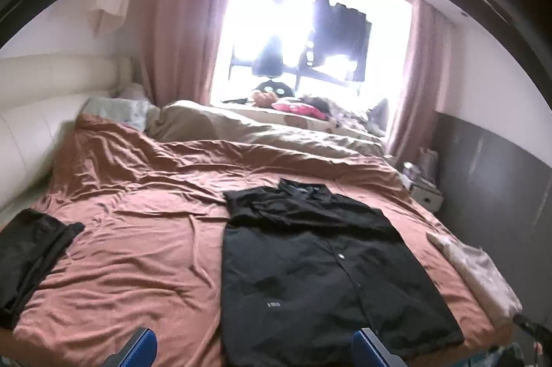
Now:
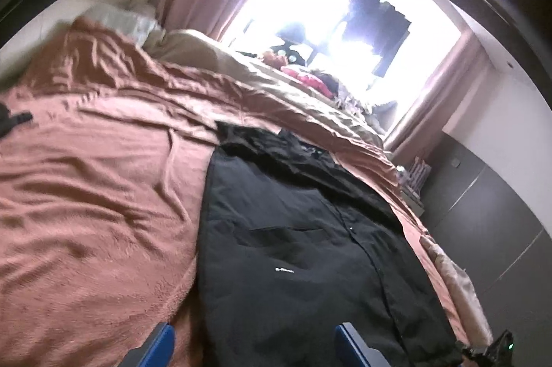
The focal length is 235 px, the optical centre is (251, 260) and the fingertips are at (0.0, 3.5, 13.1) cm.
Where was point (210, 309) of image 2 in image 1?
[226, 333]
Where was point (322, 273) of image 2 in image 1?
[302, 300]
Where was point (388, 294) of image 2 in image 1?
[365, 302]
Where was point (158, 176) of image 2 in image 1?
[190, 260]
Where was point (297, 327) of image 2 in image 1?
[277, 336]
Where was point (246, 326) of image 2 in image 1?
[245, 339]
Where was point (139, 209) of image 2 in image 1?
[183, 286]
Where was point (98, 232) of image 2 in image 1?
[163, 304]
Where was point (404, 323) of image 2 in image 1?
[381, 321]
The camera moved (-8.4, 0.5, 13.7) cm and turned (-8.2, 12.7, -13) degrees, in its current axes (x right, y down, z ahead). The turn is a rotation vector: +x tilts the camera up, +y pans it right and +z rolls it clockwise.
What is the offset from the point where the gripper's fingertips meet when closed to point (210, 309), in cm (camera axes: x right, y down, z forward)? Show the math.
In image 1: (226, 333)
Lens distortion: small
With the camera's turn undone = (226, 333) rotated by (8.2, -12.7, 13) degrees = (160, 287)
Parallax in x = 160 - 210 = -50 px
Pixels from centre = 160 - 251 = -91 px
Depth = (focal length × move right - pixels from centre × move ahead) / parallax = (235 × (-8.4) - (-91) × 13.7) / (-50) = (-1974 - (-1246.7)) / (-50) = -727.3 / (-50) = 14.5 cm
Right of the camera = (x - centre x) × depth / focal length = (210 - 251) × 14.5 / 235 = -2.5 cm
Down from the camera = (y - centre y) × depth / focal length = (309 - 260) × 14.5 / 235 = 3.0 cm
Offset = (right, down, depth) - fingertips = (-2.5, 3.0, 14.5) - (0.0, 3.5, 13.1) = (-2.5, -0.5, 1.4) cm
Between the fingers? maybe
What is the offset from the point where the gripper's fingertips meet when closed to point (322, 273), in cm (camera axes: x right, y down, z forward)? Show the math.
In image 1: (302, 300)
Lens distortion: small
With the camera's turn undone = (302, 300) rotated by (8.2, -12.7, 13) degrees = (243, 270)
Parallax in x = 243 - 322 = -79 px
Pixels from centre = 243 - 251 = -8 px
Depth = (focal length × move right - pixels from centre × move ahead) / parallax = (235 × (-8.4) - (-8) × 13.7) / (-79) = (-1974 - (-109.6)) / (-79) = -1864.4 / (-79) = 23.6 cm
Right of the camera ≈ 7.4 cm
Down from the camera ≈ 1.3 cm
Offset = (right, down, depth) - fingertips = (7.4, 1.3, 23.6) - (0.0, 3.5, 13.1) = (7.4, -2.2, 10.5) cm
Between the fingers? no
